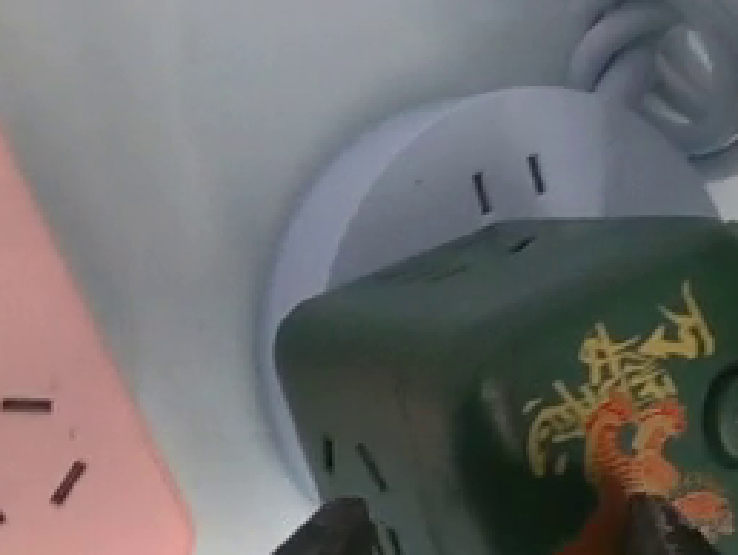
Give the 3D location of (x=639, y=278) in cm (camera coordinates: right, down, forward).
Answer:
(3.7, 0.0, 14.9)

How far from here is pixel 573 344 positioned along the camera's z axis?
0.143 m

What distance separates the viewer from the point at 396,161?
20.4 cm

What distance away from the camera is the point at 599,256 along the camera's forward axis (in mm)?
156

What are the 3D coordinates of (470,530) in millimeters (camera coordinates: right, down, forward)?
(13, 33, 143)

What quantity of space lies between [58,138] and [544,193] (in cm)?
8.8

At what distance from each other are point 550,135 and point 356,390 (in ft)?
0.263

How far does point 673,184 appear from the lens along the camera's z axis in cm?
23.3

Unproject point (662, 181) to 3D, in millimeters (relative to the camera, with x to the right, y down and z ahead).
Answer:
(61, -20, 231)

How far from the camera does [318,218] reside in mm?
213

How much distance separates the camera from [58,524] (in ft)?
0.581

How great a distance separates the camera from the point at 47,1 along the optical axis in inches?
8.06

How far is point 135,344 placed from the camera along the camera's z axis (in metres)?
0.211

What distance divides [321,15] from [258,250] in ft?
0.156

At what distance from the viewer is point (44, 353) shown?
0.177 metres
